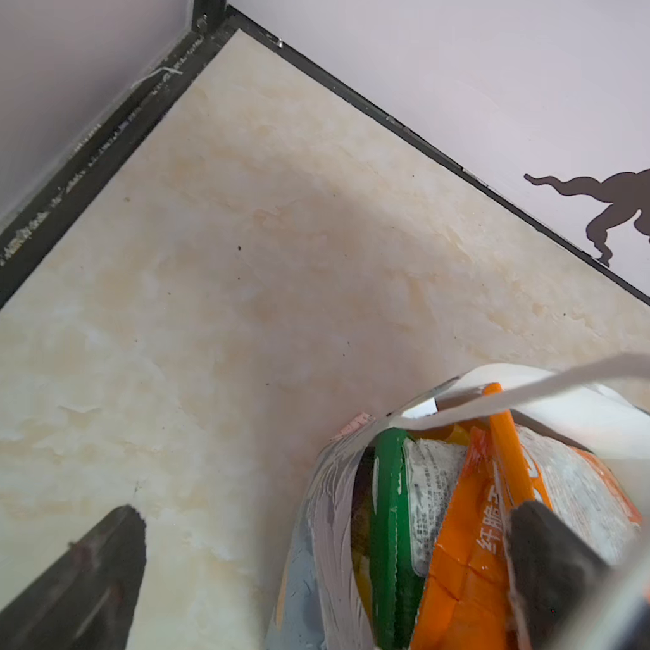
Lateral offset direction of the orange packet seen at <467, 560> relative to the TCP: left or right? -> right
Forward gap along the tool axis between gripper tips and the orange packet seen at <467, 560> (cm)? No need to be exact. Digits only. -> 4
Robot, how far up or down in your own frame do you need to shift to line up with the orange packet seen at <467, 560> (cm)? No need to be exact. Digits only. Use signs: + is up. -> -8
